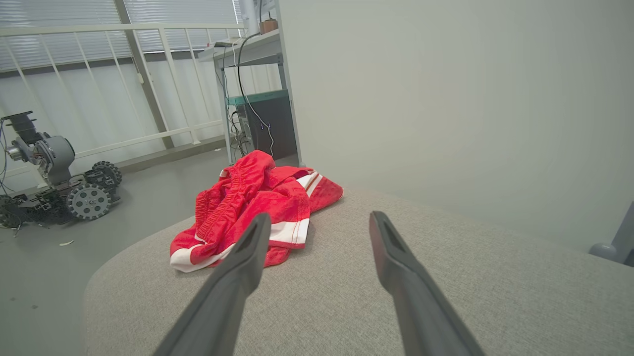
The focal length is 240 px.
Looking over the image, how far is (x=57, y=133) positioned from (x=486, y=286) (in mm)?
2541

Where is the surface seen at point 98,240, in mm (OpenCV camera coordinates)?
(-1191, 237, 1298)

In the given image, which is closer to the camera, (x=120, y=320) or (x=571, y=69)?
(x=120, y=320)

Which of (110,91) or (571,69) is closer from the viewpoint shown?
(571,69)

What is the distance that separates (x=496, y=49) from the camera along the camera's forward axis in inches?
18.27

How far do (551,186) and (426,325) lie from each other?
607 millimetres

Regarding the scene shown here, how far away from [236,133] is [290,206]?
1.609m

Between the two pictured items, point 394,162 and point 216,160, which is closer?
point 394,162

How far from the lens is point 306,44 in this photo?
80.8cm

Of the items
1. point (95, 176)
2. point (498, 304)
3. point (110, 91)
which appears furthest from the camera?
point (110, 91)

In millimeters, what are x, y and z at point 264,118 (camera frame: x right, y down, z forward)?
(-328, -497, 1527)

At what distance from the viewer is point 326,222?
1.218ft

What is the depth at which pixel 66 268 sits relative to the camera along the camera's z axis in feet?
3.619

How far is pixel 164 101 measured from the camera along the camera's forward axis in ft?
6.686

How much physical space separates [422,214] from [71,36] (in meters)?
2.456

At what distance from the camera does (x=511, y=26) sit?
434 mm

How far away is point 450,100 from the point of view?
21.89 inches

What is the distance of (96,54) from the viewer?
167.8cm

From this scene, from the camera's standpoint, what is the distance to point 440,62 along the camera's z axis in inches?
21.46

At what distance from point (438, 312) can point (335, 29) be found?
0.832m

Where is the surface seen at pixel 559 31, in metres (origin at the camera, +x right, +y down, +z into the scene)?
(0.415, -0.284, 0.390)

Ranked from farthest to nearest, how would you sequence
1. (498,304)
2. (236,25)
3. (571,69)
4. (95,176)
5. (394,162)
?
(236,25) > (95,176) > (394,162) > (571,69) > (498,304)

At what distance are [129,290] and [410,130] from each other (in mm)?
675
